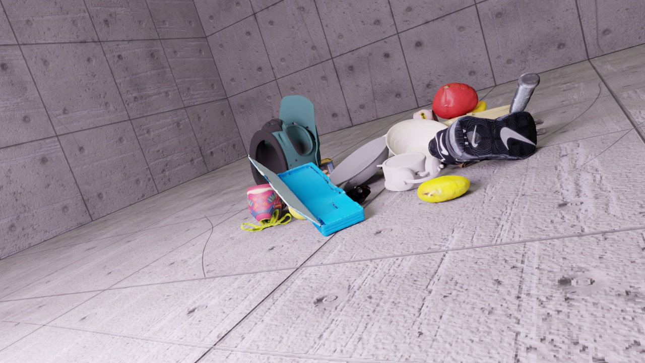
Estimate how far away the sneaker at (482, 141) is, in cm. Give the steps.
Edge pixels: (429, 143), (537, 133)
Actual size parallel to the image plane ≈ 22.8 cm
Size in the image = √((537 - 429)² + (143 - 133)²) = 108 px
Focal length ≈ 460 px
Distance from the camera = focal length × actual size / size in the image = 460 × 22.8 / 108 = 97.1 cm
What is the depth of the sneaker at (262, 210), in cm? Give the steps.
Edge pixels: (243, 222), (288, 222)
Actual size parallel to the image plane ≈ 10.6 cm
Size in the image = 288 - 243 = 45 px
Distance from the camera = focal length × actual size / size in the image = 460 × 10.6 / 45 = 108.4 cm
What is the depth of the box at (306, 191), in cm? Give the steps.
Edge pixels: (248, 156), (335, 232)
Actual size parallel to the image plane ≈ 23.1 cm
Size in the image = √((335 - 248)² + (232 - 156)²) = 116 px
Distance from the camera = focal length × actual size / size in the image = 460 × 23.1 / 116 = 91.6 cm
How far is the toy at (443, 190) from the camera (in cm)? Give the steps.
Edge pixels: (418, 195), (470, 181)
Actual size parallel to the image plane ≈ 9.7 cm
Size in the image = √((470 - 418)² + (195 - 181)²) = 54 px
Distance from the camera = focal length × actual size / size in the image = 460 × 9.7 / 54 = 82.6 cm
